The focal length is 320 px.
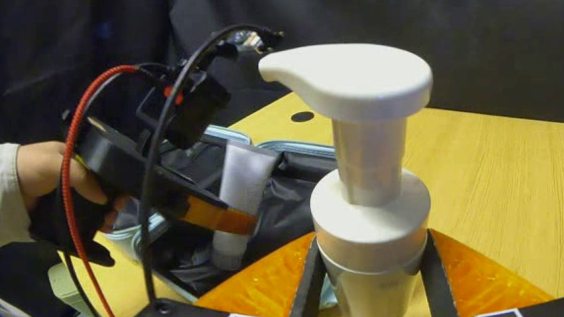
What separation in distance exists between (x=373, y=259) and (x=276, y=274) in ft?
0.129

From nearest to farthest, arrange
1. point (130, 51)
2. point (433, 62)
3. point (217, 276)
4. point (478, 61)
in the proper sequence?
point (217, 276), point (478, 61), point (433, 62), point (130, 51)

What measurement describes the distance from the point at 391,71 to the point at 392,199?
0.169 ft

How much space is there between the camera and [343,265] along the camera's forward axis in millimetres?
116

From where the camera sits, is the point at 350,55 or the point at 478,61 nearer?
the point at 350,55

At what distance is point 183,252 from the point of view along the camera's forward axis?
1.283 ft

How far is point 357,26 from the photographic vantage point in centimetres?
61.8

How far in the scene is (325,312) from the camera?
305 millimetres

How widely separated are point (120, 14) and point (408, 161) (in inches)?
38.39

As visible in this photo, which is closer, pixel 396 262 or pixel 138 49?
pixel 396 262

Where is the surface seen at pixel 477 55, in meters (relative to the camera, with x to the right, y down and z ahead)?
(0.382, -0.225, 0.499)

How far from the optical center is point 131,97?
96.5cm

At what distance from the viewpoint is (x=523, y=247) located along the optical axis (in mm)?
293

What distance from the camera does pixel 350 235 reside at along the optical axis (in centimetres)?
10.0

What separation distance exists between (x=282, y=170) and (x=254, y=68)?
1.595 feet

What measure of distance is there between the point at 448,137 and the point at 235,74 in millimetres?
649

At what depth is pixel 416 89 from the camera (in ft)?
0.224

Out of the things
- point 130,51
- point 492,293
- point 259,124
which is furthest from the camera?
point 130,51

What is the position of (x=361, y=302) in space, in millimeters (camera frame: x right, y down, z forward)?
(33, 84, 140)

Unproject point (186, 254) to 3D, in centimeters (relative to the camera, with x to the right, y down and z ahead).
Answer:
(-13.3, 14.6, 38.9)

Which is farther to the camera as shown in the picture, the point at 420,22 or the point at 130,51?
the point at 130,51

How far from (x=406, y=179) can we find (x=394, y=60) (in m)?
0.052

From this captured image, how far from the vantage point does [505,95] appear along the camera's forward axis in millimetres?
513
